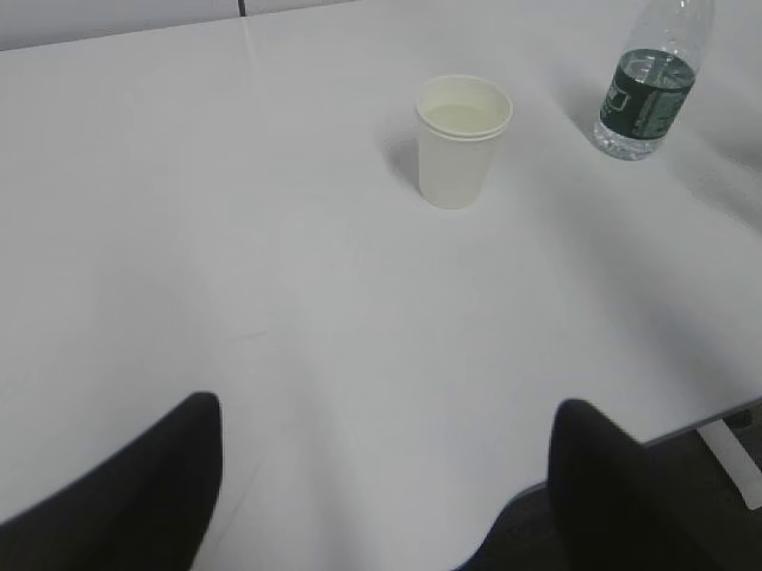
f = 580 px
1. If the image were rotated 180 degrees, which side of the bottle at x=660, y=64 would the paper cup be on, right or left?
right
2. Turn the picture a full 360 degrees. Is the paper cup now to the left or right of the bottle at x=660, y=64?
left
